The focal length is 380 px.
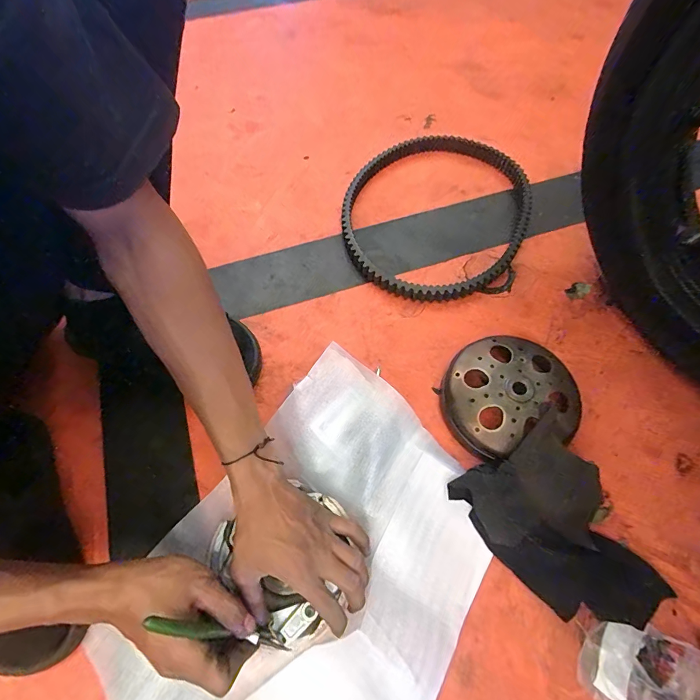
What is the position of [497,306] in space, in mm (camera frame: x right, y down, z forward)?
(209, -61, 540)

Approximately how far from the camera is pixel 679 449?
45.6 cm

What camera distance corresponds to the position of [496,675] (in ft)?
1.185

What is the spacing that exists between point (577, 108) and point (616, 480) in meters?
0.628

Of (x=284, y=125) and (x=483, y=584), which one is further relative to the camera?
(x=284, y=125)

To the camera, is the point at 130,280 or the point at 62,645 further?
the point at 62,645

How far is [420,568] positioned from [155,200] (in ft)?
1.329

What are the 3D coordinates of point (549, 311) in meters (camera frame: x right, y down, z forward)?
(0.284, -0.055, 0.542)

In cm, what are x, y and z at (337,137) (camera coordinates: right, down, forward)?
(-2.3, -39.8, 71.3)

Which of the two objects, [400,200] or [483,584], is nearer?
[483,584]

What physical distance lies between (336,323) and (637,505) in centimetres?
41.7

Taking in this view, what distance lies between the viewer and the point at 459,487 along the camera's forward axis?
0.399 meters

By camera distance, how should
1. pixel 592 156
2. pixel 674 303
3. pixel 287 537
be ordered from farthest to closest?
pixel 592 156 > pixel 674 303 > pixel 287 537

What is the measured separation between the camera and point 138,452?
1.512 ft

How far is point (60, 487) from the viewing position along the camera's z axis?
1.405 feet

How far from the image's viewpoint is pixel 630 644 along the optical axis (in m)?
0.361

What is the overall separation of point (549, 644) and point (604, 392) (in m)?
0.292

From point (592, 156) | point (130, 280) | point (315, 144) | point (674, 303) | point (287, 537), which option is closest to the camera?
point (130, 280)

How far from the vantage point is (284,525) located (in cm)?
34.1

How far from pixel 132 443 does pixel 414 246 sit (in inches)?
18.87

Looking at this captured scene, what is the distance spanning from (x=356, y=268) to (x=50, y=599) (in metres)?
0.477

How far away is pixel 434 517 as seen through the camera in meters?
0.405

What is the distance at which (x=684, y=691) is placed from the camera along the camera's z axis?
0.345 m
